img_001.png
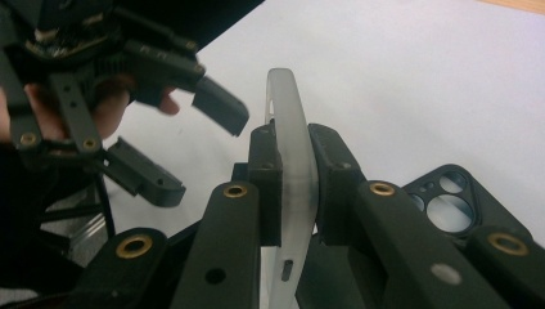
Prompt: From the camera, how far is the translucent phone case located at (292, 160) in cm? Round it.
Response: 9 cm.

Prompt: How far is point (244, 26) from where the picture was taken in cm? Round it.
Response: 48 cm.

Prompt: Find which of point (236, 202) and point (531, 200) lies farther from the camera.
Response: Point (531, 200).

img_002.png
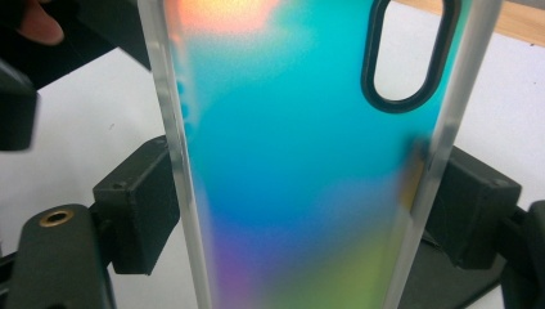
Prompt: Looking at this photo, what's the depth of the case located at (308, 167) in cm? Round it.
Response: 8 cm.

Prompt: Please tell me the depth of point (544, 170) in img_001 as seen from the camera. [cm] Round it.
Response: 21 cm.

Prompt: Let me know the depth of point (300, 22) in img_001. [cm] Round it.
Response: 43 cm.

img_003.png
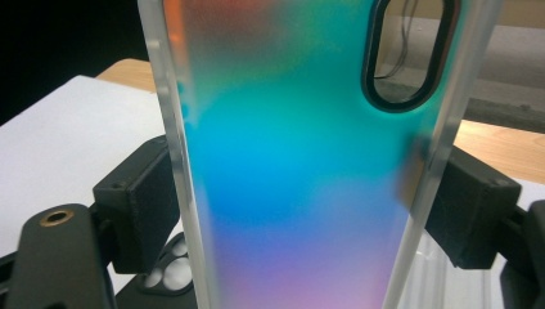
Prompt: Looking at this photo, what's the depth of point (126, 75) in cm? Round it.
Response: 56 cm.

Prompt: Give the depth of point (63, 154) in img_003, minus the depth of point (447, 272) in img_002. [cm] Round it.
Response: 23 cm.

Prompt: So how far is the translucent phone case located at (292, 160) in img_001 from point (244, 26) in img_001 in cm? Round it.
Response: 45 cm.

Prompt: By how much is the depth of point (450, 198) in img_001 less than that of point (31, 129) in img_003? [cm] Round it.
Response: 23 cm.

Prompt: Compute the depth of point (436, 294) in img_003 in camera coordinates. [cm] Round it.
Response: 22 cm.

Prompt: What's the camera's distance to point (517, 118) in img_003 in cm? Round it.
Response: 133 cm.

